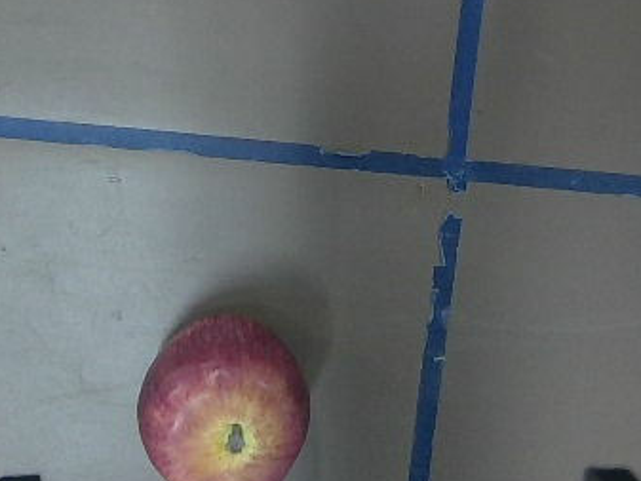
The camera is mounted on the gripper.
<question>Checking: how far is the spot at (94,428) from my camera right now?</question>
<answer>Roughly 43.1 centimeters</answer>
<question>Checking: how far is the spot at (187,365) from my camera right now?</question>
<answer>Roughly 37.0 centimeters</answer>
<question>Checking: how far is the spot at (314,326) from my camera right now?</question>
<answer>Roughly 42.7 centimeters</answer>
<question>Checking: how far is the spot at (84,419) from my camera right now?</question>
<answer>Roughly 42.9 centimeters</answer>
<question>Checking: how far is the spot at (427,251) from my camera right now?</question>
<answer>Roughly 42.3 centimeters</answer>
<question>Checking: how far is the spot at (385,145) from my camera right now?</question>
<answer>Roughly 41.1 centimeters</answer>
